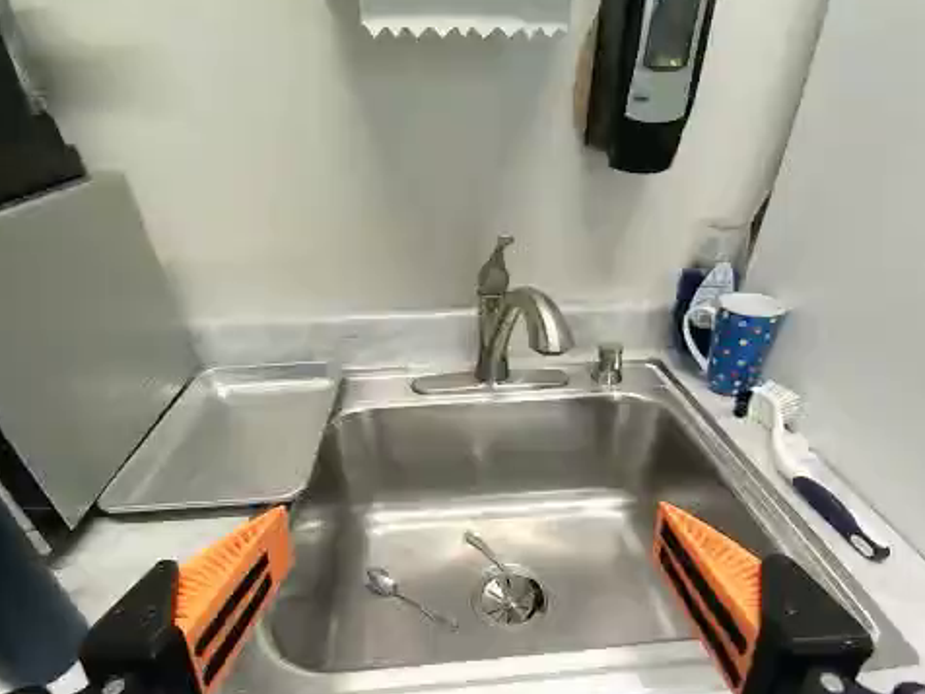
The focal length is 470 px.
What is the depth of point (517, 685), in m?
0.390
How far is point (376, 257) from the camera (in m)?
0.747
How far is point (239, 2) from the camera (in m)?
0.552
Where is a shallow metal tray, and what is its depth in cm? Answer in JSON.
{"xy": [238, 440], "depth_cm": 66.5}
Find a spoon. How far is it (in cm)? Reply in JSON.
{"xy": [383, 586], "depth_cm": 69.5}
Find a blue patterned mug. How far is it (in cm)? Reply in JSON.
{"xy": [751, 315], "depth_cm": 66.3}
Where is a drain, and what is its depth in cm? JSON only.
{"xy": [510, 597], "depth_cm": 69.8}
